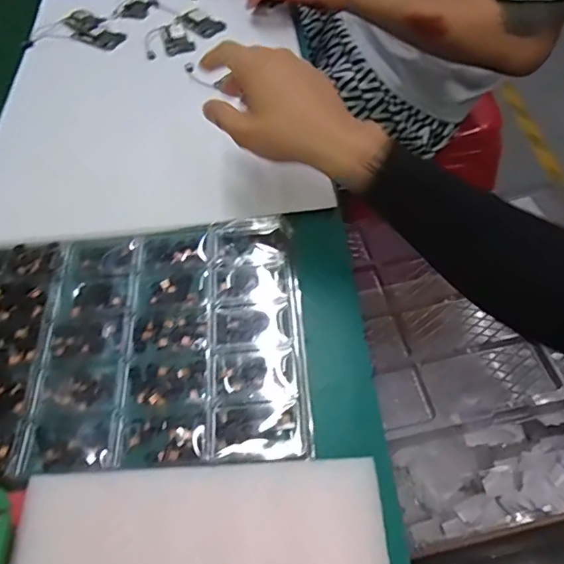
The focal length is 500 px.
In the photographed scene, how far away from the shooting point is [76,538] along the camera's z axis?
0.991 ft

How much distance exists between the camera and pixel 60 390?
1.237 feet

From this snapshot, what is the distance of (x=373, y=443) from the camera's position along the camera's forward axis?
0.34 m

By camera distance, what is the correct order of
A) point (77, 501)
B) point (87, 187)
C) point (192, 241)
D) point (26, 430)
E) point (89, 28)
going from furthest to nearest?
1. point (89, 28)
2. point (87, 187)
3. point (192, 241)
4. point (26, 430)
5. point (77, 501)

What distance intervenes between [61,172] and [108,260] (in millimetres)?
126

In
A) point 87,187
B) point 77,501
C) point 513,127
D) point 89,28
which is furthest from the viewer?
point 513,127

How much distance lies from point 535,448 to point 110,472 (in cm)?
76.1

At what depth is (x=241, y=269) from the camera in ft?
1.41

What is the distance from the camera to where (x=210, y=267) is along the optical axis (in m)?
0.43

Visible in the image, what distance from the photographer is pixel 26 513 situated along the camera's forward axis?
30.8 centimetres

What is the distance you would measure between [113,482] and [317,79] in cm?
32.2

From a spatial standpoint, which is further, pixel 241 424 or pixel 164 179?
pixel 164 179

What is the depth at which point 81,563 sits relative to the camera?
0.973ft

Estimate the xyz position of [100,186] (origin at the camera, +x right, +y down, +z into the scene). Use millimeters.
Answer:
(-182, -95, 502)

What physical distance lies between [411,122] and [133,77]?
1.565ft

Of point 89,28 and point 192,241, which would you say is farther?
point 89,28

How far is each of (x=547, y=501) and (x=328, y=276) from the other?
62.3 centimetres

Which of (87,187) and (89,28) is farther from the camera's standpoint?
(89,28)

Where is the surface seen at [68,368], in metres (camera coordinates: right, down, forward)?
(-0.166, 0.067, 0.388)

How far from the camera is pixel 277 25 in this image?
67.2cm

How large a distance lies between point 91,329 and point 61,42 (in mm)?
449

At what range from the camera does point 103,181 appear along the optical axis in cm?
50.5

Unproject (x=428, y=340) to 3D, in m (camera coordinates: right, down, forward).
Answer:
(0.236, 0.095, 0.809)
